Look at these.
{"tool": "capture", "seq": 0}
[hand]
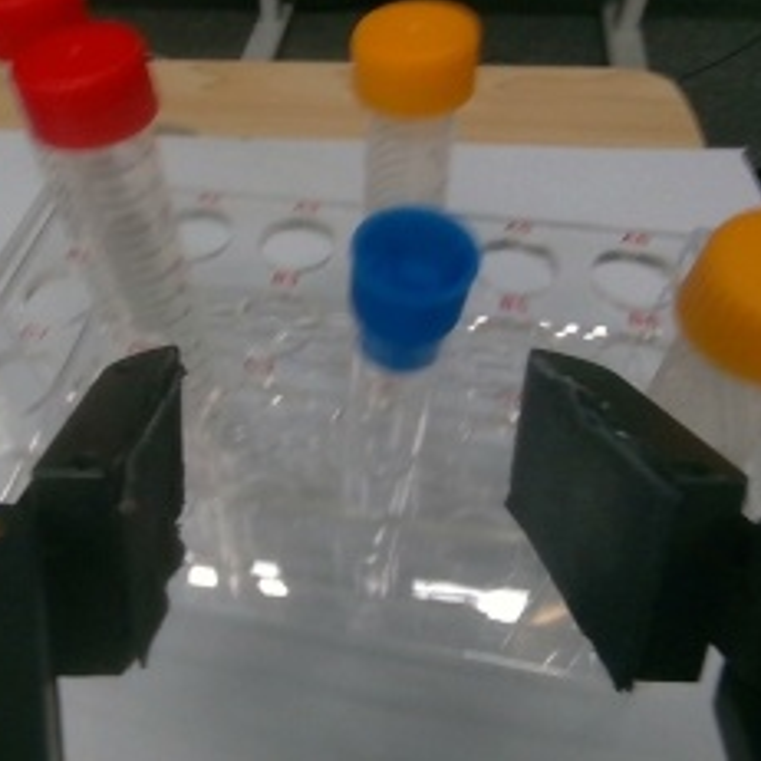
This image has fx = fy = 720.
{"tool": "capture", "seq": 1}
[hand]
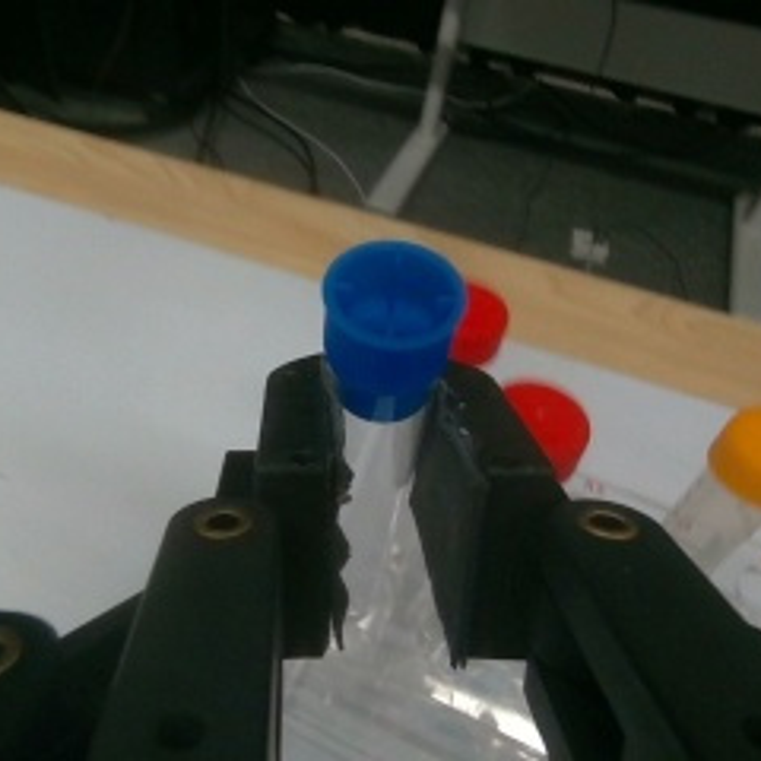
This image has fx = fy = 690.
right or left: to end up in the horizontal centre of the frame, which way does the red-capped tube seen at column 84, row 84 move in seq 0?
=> Right.
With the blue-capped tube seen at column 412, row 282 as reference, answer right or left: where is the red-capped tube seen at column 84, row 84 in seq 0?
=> Left.
